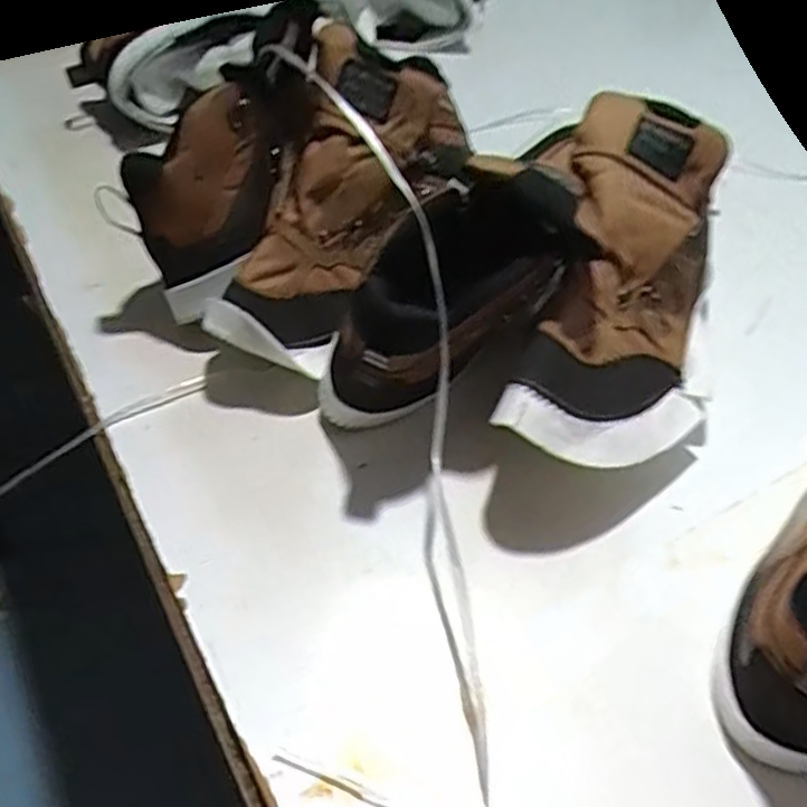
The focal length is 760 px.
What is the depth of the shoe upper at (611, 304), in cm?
45.6
